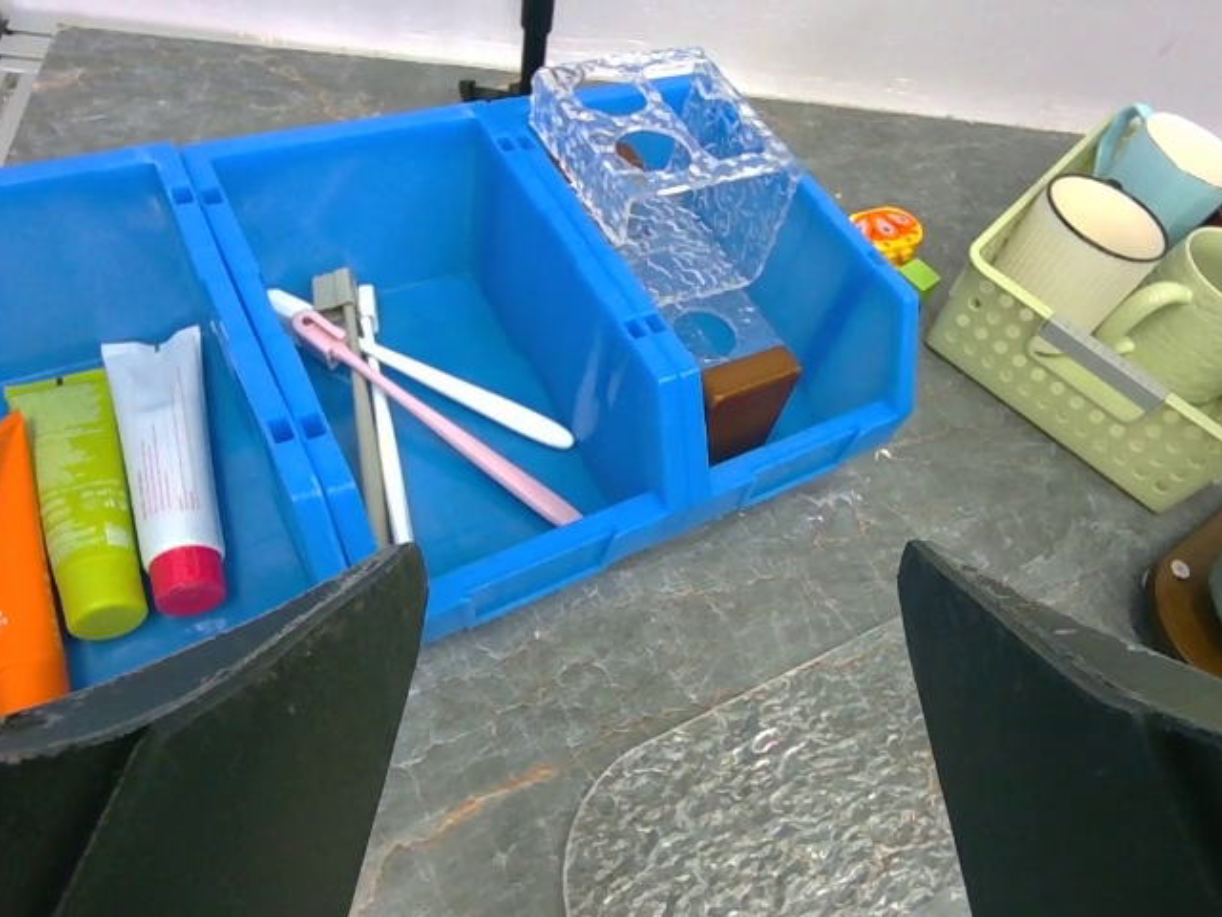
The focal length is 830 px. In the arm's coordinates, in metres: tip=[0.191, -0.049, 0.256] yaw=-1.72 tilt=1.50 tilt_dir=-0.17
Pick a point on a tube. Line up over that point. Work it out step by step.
Tube: pixel (155, 373)
Where the gripper would land: (539, 839)
Offset right in the picture ≈ -0.209 m
Offset up in the picture ≈ 0.201 m
Picture right, in the arm's axes = (cos(yaw), sin(yaw)) = (cos(-1.72), sin(-1.72)) = (-0.149, -0.989)
Picture up, in the arm's axes = (-sin(yaw), cos(yaw)) = (0.989, -0.149)
Move = offset right × picture right + offset up × picture up = -0.209 × (-0.149, -0.989) + 0.201 × (0.989, -0.149) = (0.230, 0.177) m
Goal = tip + move = (0.191, -0.049) + (0.230, 0.177) = (0.421, 0.128) m
Length of the move = √(0.230² + 0.177²) = 0.290 m
Lined up already (within 0.02 m)? 0.290 ≥ 0.02, so no
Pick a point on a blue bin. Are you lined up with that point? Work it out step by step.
Blue bin: pixel (31, 262)
Where the gripper would land: (539, 839)
Offset right in the picture ≈ -0.252 m
Offset up in the picture ≈ 0.214 m
Picture right, in the arm's axes = (cos(yaw), sin(yaw)) = (cos(-1.72), sin(-1.72)) = (-0.149, -0.989)
Picture up, in the arm's axes = (-sin(yaw), cos(yaw)) = (0.989, -0.149)
Move = offset right × picture right + offset up × picture up = -0.252 × (-0.149, -0.989) + 0.214 × (0.989, -0.149) = (0.249, 0.217) m
Goal = tip + move = (0.191, -0.049) + (0.249, 0.217) = (0.440, 0.168) m
Length of the move = √(0.249² + 0.217²) = 0.330 m
Lined up (within 0.02 m)? 0.330 ≥ 0.02, so no
